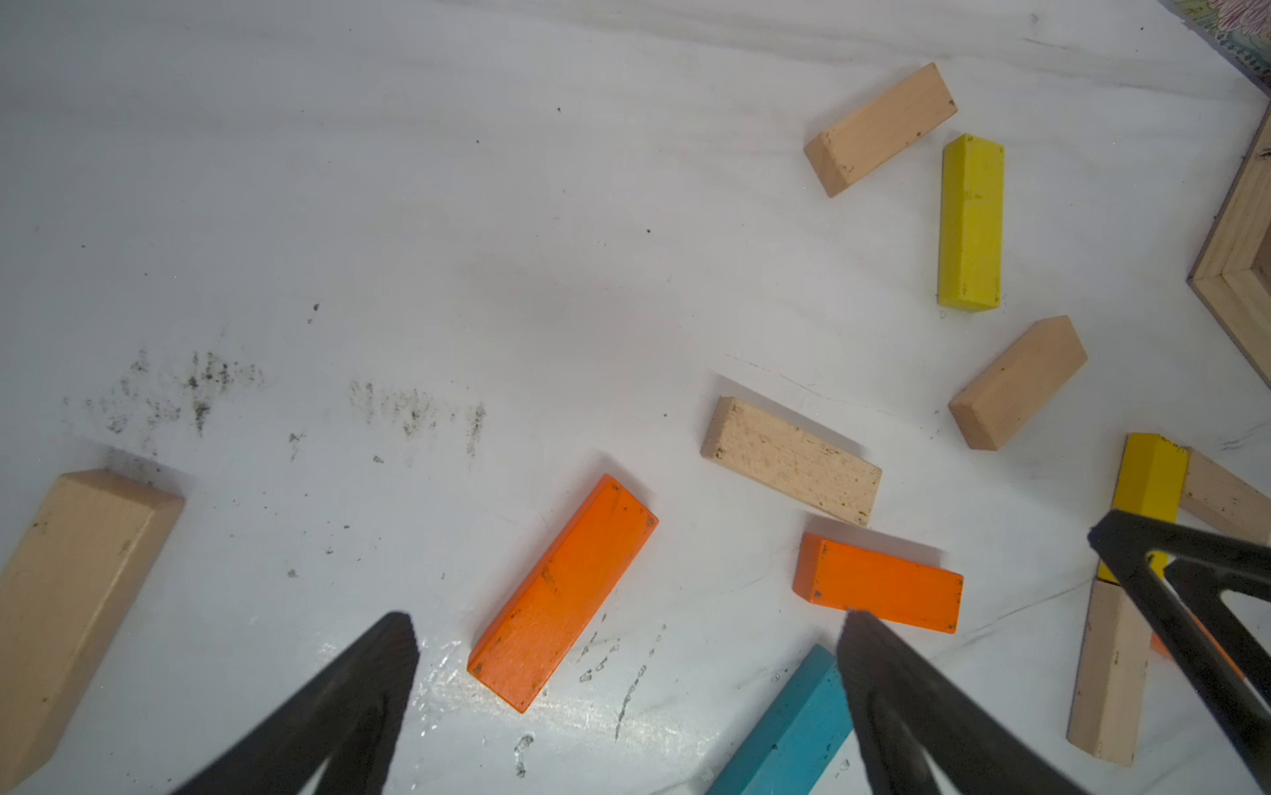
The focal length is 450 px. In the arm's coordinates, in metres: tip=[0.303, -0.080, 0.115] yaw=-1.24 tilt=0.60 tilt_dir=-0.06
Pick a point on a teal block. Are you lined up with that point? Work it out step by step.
Teal block: at (778, 763)
Spot straight below the gripper: (574, 536)
Gap right in the picture ≈ 0.091 m
Gap up in the picture ≈ -0.098 m
Picture right, in the arm's axes = (cos(yaw), sin(yaw)) = (cos(-1.24), sin(-1.24)) = (0.325, -0.946)
Picture up, in the arm's axes = (-sin(yaw), cos(yaw)) = (0.946, 0.325)
Move = gap right × picture right + gap up × picture up = 0.091 × (0.325, -0.946) + (-0.098) × (0.946, 0.325) = (-0.063, -0.118) m
Goal = tip + move = (0.303, -0.080) + (-0.063, -0.118) = (0.240, -0.198) m
Distance to move = √((-0.063)² + (-0.118)²) = 0.134 m
Lined up (within 0.02 m)? 0.134 ≥ 0.02, so no
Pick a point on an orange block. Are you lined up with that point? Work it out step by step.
Orange block: at (527, 641)
Spot straight below the gripper: (574, 536)
Gap right in the picture ≈ -0.019 m
Gap up in the picture ≈ -0.037 m
Picture right, in the arm's axes = (cos(yaw), sin(yaw)) = (cos(-1.24), sin(-1.24)) = (0.325, -0.946)
Picture up, in the arm's axes = (-sin(yaw), cos(yaw)) = (0.946, 0.325)
Move = gap right × picture right + gap up × picture up = -0.019 × (0.325, -0.946) + (-0.037) × (0.946, 0.325) = (-0.041, 0.006) m
Goal = tip + move = (0.303, -0.080) + (-0.041, 0.006) = (0.262, -0.074) m
Distance to move = √((-0.041)² + 0.006²) = 0.041 m
Lined up (within 0.02 m)? 0.041 ≥ 0.02, so no
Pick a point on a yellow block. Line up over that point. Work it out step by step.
Yellow block: at (973, 156)
Spot straight below the gripper: (574, 536)
Gap right in the picture ≈ 0.220 m
Gap up in the picture ≈ 0.180 m
Picture right, in the arm's axes = (cos(yaw), sin(yaw)) = (cos(-1.24), sin(-1.24)) = (0.325, -0.946)
Picture up, in the arm's axes = (-sin(yaw), cos(yaw)) = (0.946, 0.325)
Move = gap right × picture right + gap up × picture up = 0.220 × (0.325, -0.946) + 0.180 × (0.946, 0.325) = (0.242, -0.150) m
Goal = tip + move = (0.303, -0.080) + (0.242, -0.150) = (0.545, -0.230) m
Distance to move = √(0.242² + (-0.150)²) = 0.285 m
Lined up already (within 0.02 m)? 0.285 ≥ 0.02, so no
